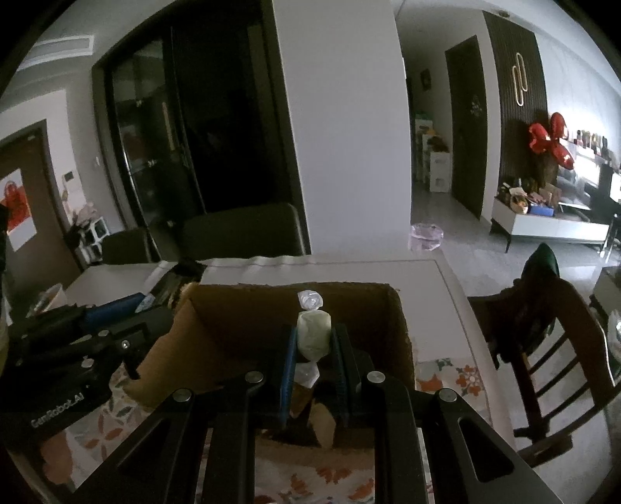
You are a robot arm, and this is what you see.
Query: Order point [277, 178] and point [250, 215] by distance to the camera: which is closest?
Result: point [250, 215]
Query: what depth is point [450, 250] at
Result: 5.9 ft
Query: How much larger is the depth of point [432, 222] than that of point [122, 199]?
Result: 2.7 ft
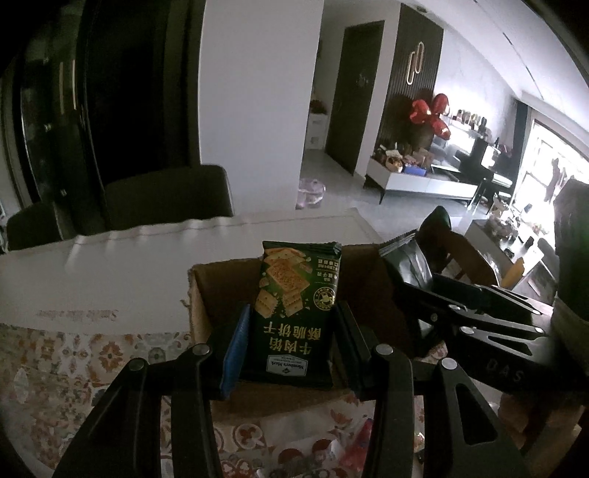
Query: Order point [272, 172] and point [349, 371] by distance to the camera: which is closest?
Result: point [349, 371]
Query: what depth is point [400, 197] at
Result: 7.9 ft
